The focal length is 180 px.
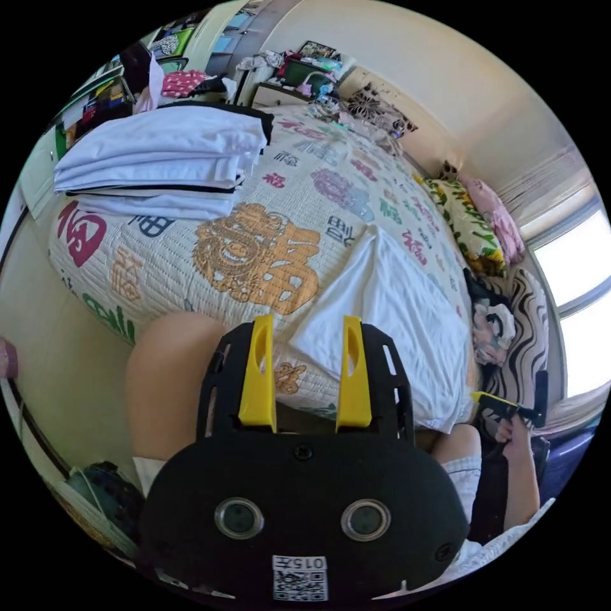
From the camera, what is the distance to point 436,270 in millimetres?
487

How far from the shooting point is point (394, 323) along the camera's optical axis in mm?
310

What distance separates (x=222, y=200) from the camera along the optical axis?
0.209 m

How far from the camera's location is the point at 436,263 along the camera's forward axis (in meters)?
0.511

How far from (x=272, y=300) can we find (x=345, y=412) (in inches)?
7.14

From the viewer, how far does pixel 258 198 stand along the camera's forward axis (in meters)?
0.270

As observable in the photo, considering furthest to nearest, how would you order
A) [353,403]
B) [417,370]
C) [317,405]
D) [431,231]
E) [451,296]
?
[431,231], [451,296], [417,370], [317,405], [353,403]

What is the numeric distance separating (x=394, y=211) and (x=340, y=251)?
35.5cm

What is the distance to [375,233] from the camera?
0.356m

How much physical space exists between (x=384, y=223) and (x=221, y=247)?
409 mm

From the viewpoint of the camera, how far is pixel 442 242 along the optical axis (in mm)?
648

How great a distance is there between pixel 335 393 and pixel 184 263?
274mm

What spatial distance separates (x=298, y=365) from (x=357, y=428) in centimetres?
16.9

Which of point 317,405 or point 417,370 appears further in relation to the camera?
point 417,370

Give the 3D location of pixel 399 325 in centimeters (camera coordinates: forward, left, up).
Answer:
(31.6, -17.4, -2.7)

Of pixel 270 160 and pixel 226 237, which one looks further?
pixel 270 160

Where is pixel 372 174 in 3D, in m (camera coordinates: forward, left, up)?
(0.544, -0.246, 0.529)

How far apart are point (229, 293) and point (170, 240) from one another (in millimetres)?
112

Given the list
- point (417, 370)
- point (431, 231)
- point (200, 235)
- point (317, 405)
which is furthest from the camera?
point (431, 231)

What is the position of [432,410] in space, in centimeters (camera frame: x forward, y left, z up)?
(31.7, -28.9, -23.2)

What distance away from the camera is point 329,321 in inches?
9.69

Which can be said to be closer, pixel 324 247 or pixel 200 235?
pixel 200 235

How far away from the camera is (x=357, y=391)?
0.070 m
